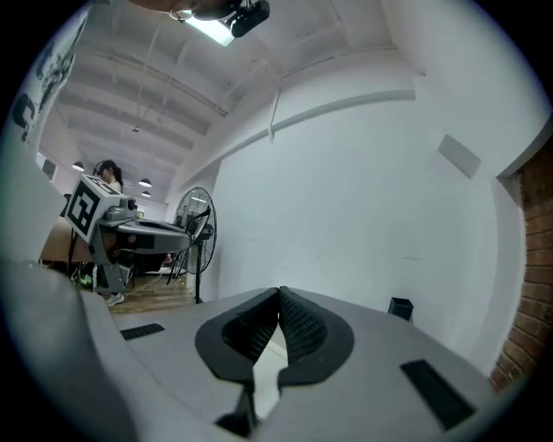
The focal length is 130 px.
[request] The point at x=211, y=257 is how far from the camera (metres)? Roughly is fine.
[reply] about 1.14 metres
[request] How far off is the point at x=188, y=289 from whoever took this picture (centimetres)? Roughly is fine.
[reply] about 192 centimetres
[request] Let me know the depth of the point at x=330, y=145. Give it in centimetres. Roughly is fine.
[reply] about 79 centimetres
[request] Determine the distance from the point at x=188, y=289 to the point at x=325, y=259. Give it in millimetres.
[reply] about 2475 millimetres
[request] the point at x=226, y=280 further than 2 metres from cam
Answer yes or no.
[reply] no
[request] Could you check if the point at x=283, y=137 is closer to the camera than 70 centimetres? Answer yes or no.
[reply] no
